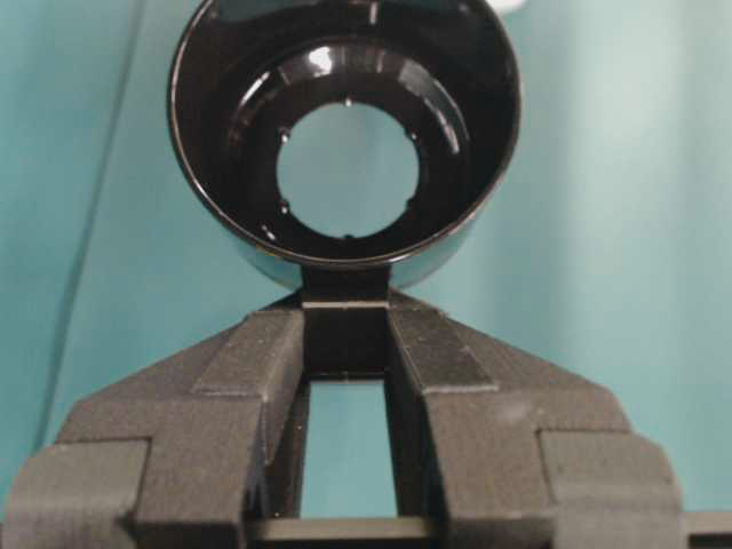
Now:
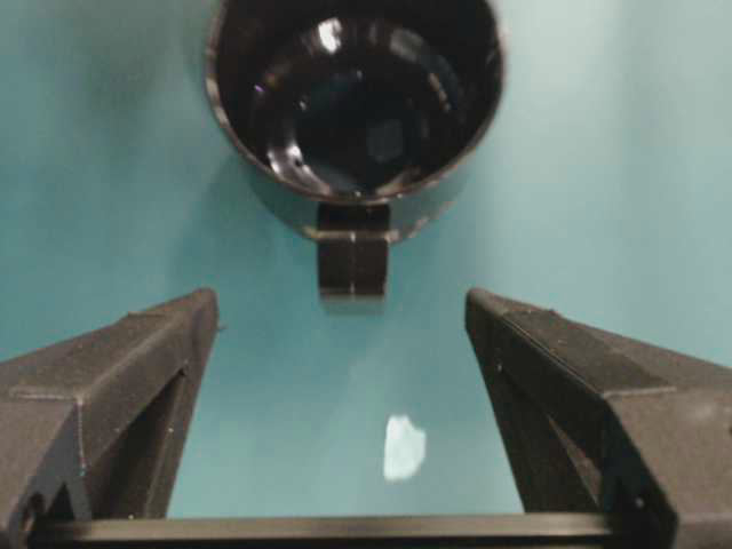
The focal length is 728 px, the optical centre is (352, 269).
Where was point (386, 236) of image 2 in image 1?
moved
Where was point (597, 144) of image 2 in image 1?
[659, 179]
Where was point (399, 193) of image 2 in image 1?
moved
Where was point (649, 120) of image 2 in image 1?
[703, 164]
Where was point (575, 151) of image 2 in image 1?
[640, 182]
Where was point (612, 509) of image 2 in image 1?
on the gripper
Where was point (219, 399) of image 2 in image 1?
hidden
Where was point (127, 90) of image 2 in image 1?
hidden
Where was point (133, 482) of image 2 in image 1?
on the gripper
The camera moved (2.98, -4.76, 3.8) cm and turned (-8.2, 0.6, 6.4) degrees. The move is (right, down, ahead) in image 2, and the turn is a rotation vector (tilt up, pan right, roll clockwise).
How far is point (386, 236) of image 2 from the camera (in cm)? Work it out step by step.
Same point in image 1: it moved, so can't triangulate
Depth ≈ 17.1 cm
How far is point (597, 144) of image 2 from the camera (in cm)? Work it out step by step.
Same point in image 1: (659, 179)
Lens distortion: small
Corrected for the turn = (659, 179) rotated by (8.2, -0.6, -6.4) degrees = (642, 37)
Disparity in y = 37 − 144 = -107 px
Pixels from centre = 37 − 269 = -232 px
Depth = (focal length × move down − pixels from centre × move ahead) ÷ disparity = (728 × (-4.76) − (-232) × 3.8) ÷ (-107) = (-3465.28 − (-881.6)) ÷ (-107) = -2583.68 ÷ (-107) = 24.1 cm
